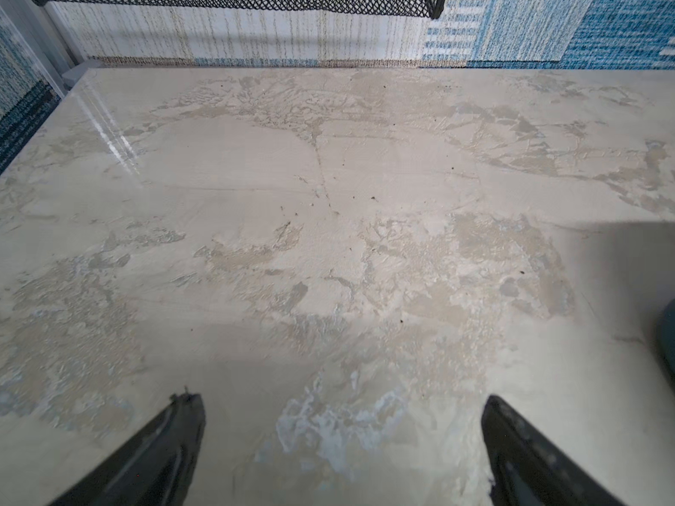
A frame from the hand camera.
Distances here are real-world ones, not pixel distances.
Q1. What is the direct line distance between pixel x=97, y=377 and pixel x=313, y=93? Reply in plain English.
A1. It comes to 290 millimetres.

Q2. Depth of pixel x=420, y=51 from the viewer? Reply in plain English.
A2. Somewhere near 354 millimetres.

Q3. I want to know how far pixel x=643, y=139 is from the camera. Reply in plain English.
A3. About 278 millimetres from the camera.

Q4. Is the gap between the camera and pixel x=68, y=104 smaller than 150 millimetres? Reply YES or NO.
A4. NO

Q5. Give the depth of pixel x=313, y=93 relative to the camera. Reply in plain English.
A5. I'd say 310 millimetres.

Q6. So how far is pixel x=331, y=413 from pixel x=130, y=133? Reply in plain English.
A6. The distance is about 289 millimetres.

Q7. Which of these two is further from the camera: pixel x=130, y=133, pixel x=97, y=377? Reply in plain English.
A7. Pixel x=130, y=133, it's more distant.

